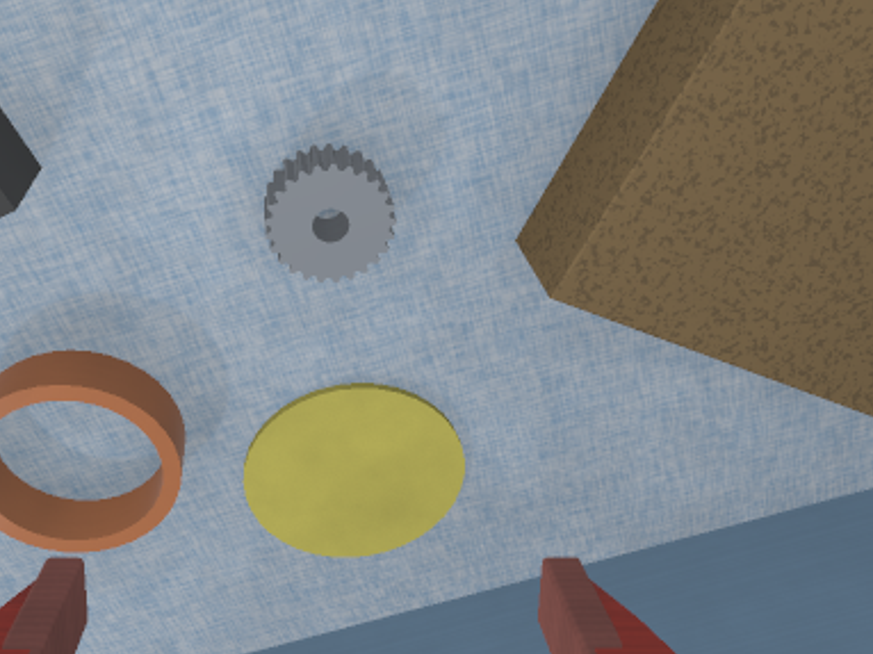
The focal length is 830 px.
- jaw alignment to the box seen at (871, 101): Right: 179 mm, up: 61 mm.
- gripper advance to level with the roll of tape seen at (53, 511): 227 mm.
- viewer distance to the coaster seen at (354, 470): 381 mm.
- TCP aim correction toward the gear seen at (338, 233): Right: 9 mm, up: 11 mm.
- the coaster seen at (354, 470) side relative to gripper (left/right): Right.
